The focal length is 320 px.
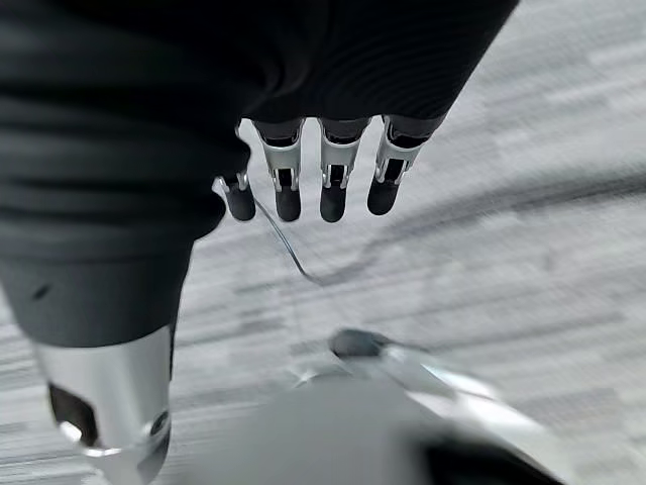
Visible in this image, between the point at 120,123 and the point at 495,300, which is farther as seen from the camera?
the point at 495,300

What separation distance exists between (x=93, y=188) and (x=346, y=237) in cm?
52.5

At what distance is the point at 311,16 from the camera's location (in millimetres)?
56

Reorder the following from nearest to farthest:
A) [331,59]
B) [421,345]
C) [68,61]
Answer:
1. [68,61]
2. [331,59]
3. [421,345]

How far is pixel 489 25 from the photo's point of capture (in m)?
0.07

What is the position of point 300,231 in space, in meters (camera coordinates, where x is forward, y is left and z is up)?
(0.570, 0.013, 0.047)

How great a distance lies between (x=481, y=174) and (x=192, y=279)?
0.55 m

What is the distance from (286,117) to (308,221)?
0.47 metres

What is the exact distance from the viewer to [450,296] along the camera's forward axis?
1.770 ft

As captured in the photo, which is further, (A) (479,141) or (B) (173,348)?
(A) (479,141)

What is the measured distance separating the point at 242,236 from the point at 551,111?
0.58 m

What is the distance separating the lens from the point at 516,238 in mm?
541

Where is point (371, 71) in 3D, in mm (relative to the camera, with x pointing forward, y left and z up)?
(73, -15, 43)

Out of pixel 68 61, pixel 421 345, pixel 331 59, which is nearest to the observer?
pixel 68 61

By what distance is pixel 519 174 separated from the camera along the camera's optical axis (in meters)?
0.55

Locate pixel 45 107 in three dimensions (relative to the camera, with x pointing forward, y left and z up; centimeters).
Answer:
(4.1, 3.4, 2.0)

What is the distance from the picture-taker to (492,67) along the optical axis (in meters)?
0.57

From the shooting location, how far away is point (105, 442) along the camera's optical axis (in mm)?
65

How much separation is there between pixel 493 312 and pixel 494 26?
55.7 centimetres

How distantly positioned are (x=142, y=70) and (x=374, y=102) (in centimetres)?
6.4

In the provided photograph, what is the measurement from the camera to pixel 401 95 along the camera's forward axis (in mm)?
85

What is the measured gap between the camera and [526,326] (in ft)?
1.73

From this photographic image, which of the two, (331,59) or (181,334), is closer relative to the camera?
(331,59)
